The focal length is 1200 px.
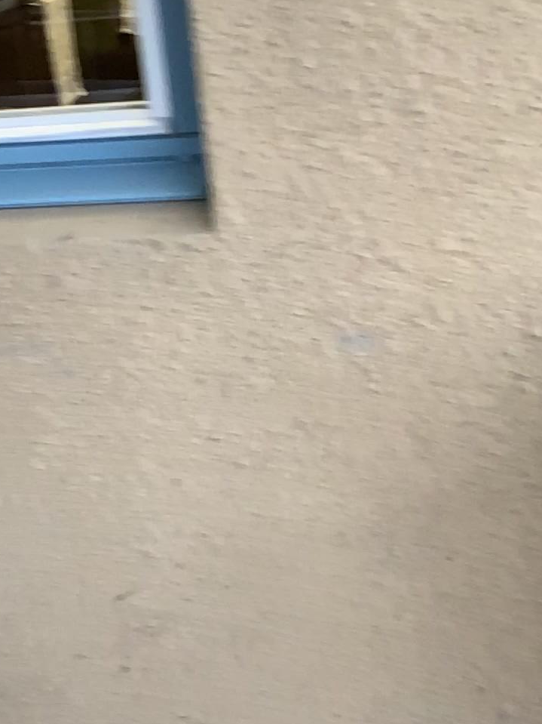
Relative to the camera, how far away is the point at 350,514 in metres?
1.53

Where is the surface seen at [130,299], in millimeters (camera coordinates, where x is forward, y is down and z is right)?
(1447, -76, -171)

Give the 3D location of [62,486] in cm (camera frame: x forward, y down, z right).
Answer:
(159, 17, -28)

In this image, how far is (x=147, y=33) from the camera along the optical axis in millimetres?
1491

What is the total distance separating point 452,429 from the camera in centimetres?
145

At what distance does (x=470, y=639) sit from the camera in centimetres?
158

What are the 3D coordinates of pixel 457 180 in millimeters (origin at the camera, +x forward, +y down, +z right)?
(1317, -196, 201)

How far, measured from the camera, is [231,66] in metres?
1.30

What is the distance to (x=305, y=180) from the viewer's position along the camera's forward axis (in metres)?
1.35

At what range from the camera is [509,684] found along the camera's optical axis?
1.60 m

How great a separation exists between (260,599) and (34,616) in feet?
1.11

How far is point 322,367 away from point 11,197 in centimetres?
45

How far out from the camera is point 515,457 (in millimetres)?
1452

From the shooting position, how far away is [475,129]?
1.29m
